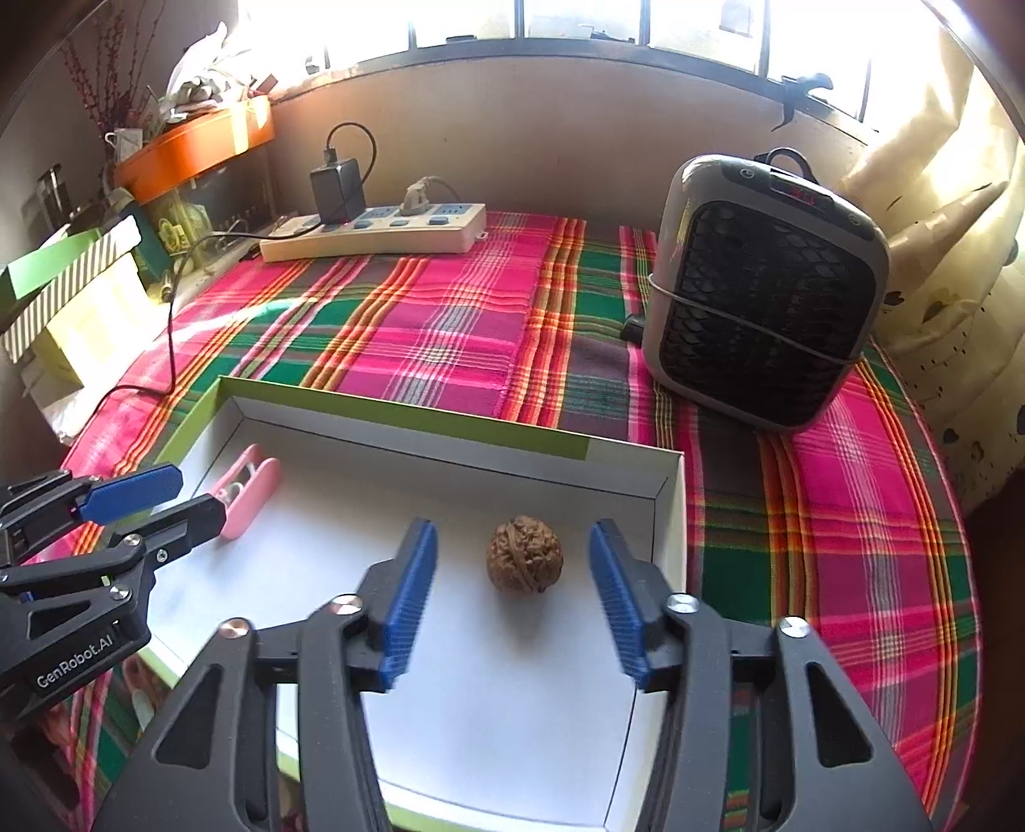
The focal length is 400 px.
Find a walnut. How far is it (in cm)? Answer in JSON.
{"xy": [526, 554], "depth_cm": 13.0}
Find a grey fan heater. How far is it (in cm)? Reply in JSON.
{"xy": [766, 294], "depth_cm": 13.9}
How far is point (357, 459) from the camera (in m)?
0.181
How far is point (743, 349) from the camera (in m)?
0.161
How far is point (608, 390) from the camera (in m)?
0.212
